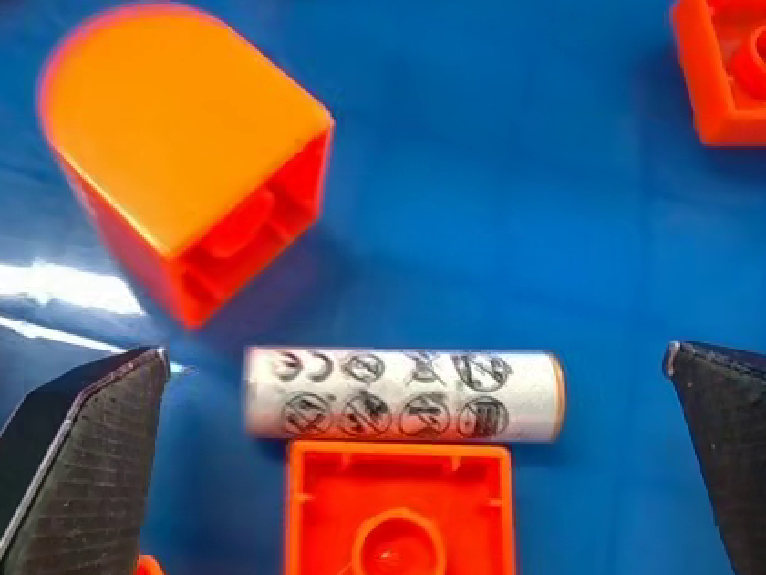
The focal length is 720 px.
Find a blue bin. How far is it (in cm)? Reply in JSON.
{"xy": [527, 198], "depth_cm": 14.2}
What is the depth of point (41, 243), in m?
0.13
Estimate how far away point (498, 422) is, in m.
0.12
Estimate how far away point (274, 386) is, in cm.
11.6
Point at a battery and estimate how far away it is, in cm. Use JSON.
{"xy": [301, 393], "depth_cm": 11.5}
